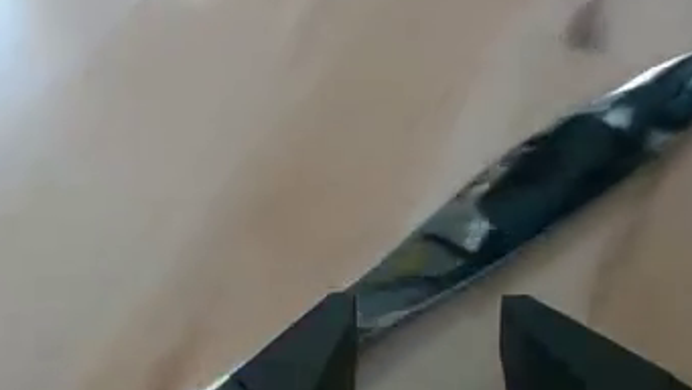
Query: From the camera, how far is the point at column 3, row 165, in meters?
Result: 0.146 m
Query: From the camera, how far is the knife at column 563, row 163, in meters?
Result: 0.133 m
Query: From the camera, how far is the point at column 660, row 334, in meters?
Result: 0.116 m
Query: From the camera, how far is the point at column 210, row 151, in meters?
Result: 0.145 m
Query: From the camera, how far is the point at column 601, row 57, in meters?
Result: 0.150 m
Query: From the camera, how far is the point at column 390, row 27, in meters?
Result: 0.160 m
